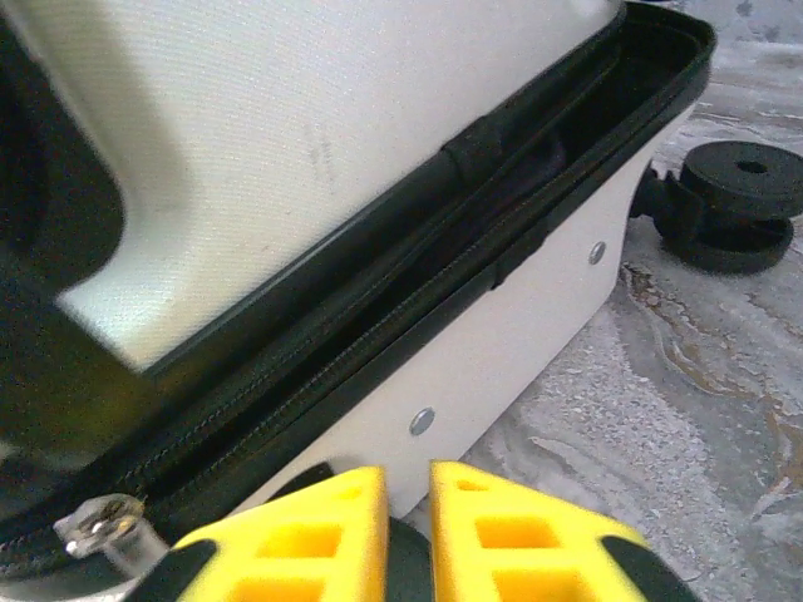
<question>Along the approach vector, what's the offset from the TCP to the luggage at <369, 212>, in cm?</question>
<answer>4.8</answer>
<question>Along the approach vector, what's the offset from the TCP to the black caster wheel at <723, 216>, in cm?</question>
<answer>14.7</answer>
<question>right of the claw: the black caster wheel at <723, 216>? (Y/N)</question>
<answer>Y.</answer>
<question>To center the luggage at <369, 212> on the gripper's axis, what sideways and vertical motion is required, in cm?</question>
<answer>left by 0.9 / up by 4.1</answer>
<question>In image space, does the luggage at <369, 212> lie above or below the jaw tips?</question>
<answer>Above.</answer>
